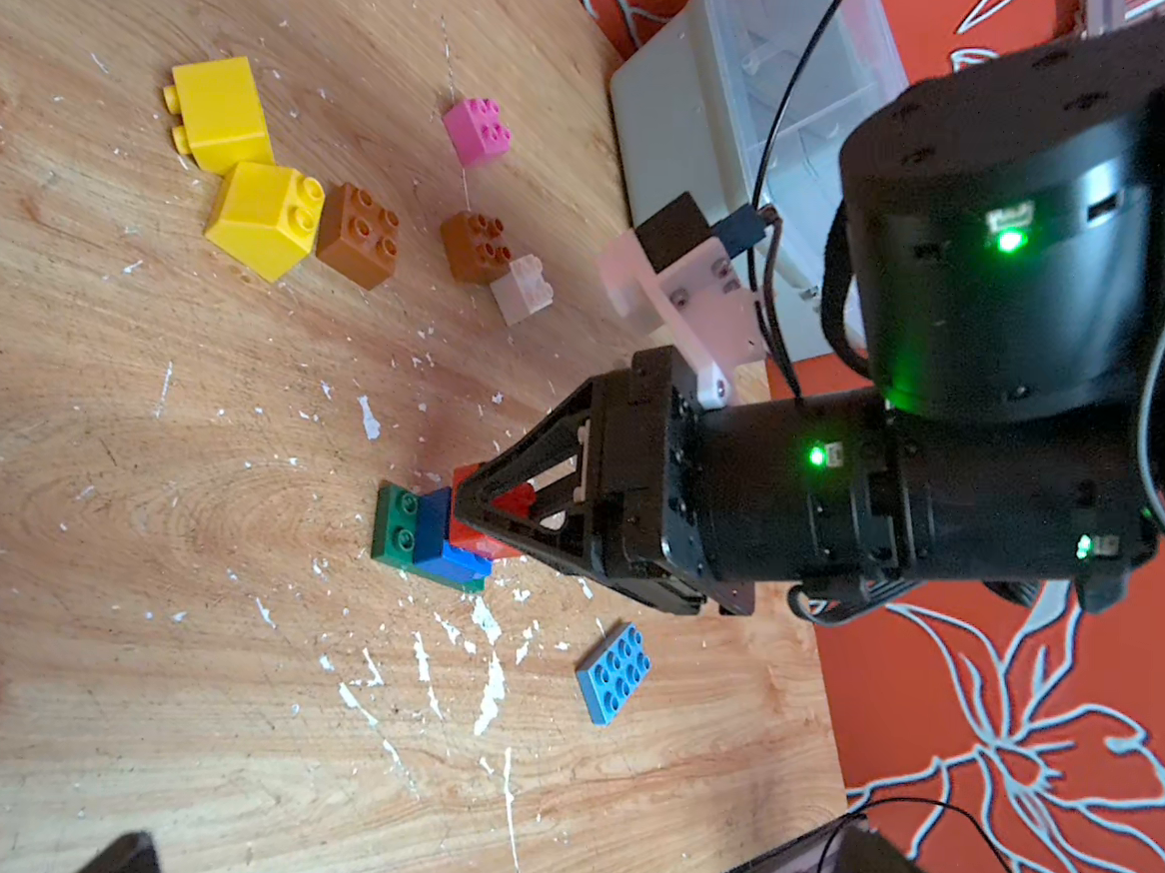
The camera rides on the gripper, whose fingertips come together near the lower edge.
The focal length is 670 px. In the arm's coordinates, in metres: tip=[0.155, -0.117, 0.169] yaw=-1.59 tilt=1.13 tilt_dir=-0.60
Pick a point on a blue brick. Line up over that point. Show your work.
Blue brick: at (442, 540)
Spot straight below the gripper: (70, 823)
Error right in the image ≈ 0.126 m
Error up in the image ≈ 0.104 m
Image right, in the arm's axes = (cos(yaw), sin(yaw)) = (cos(-1.59), sin(-1.59)) = (-0.019, -1.000)
Image up, in the arm's axes = (-sin(yaw), cos(yaw)) = (1.000, -0.019)
Move = error right · image right + error up · image up = 0.126 · (-0.019, -1.000) + 0.104 · (1.000, -0.019) = (0.102, -0.128) m
Goal = tip + move = (0.155, -0.117) + (0.102, -0.128) = (0.257, -0.245) m
Length of the move = √(0.102² + (-0.128)²) = 0.164 m
Lined up to begin with (within 0.02 m)? 0.164 ≥ 0.02, so no
